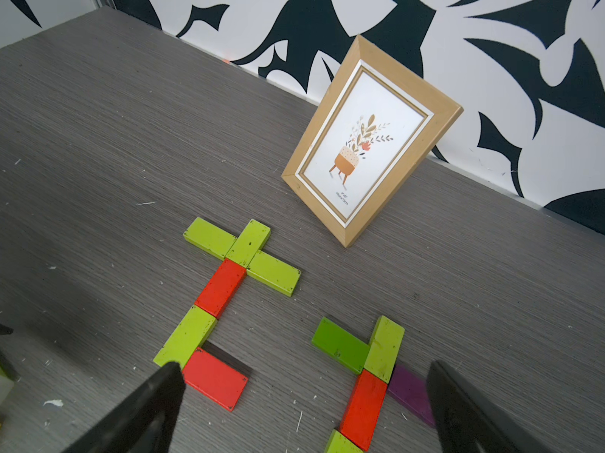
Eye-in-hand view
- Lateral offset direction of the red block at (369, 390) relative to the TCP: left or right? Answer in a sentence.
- For the red block at (369, 390), it's right.
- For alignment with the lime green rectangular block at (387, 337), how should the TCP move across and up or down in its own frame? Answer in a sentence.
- Go 84 mm right and 138 mm down.
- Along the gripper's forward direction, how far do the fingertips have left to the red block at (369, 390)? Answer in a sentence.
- It's 97 mm.
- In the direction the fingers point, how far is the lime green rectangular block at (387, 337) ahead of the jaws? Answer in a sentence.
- It's 139 mm.
